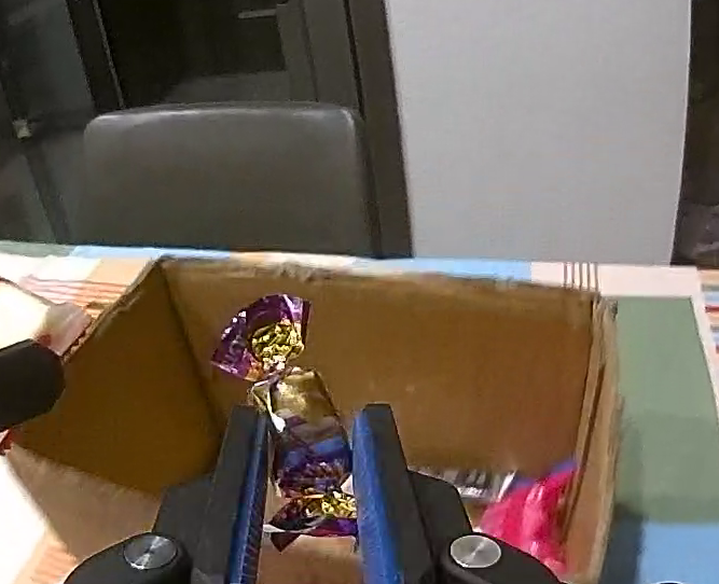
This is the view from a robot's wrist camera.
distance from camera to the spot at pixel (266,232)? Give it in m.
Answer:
0.678 metres.
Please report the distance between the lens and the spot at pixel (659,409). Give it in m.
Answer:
0.410 metres.
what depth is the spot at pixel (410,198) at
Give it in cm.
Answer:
145.0 centimetres.
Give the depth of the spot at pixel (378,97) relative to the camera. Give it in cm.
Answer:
132.1 centimetres.
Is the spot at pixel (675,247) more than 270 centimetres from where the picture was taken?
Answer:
No.
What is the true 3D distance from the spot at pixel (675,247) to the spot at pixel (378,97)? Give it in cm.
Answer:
72.9 centimetres.
